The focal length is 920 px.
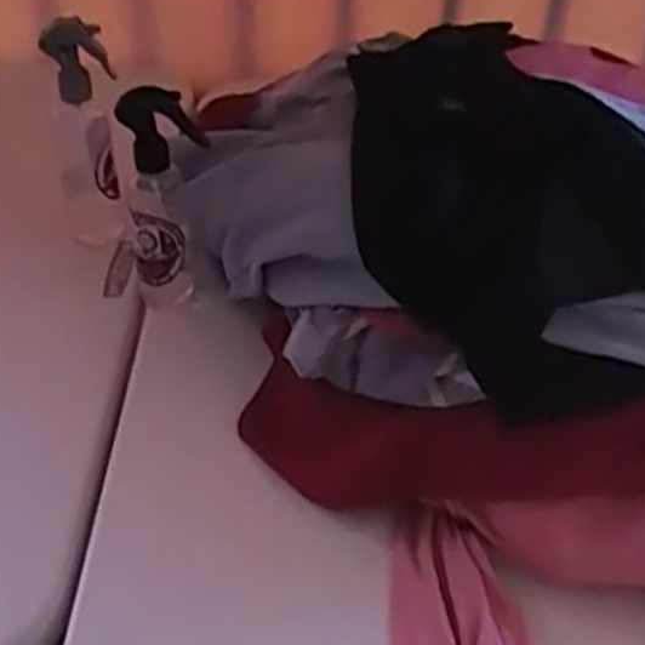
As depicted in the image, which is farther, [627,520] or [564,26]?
[564,26]

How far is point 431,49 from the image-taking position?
700 mm

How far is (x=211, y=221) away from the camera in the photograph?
764 millimetres

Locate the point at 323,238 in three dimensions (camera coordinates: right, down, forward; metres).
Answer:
(0.000, -0.057, 0.629)

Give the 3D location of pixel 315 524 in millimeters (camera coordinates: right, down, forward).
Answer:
(-5, 136, 627)

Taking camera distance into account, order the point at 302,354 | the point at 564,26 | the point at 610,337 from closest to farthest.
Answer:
the point at 610,337
the point at 302,354
the point at 564,26

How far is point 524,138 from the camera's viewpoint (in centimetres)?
61.0

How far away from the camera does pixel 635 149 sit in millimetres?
586

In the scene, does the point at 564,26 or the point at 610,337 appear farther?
the point at 564,26

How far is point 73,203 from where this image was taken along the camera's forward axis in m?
0.80

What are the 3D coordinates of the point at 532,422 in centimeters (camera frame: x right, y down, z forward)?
(13.1, 6.3, 59.2)

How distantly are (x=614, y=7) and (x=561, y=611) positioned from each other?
28.19 inches

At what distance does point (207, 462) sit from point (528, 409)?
0.23m

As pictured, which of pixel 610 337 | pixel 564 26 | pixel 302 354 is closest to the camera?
pixel 610 337

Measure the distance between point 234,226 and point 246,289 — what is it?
51mm

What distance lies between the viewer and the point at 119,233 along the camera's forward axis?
2.733ft

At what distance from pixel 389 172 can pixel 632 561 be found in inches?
11.21

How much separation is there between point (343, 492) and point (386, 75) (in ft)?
0.99

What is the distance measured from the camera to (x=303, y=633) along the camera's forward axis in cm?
56.8

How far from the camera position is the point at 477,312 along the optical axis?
59.2 cm

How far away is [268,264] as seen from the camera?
2.229 feet

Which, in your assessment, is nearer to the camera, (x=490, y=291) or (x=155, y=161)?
(x=490, y=291)

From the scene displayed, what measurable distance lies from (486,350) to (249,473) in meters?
0.20
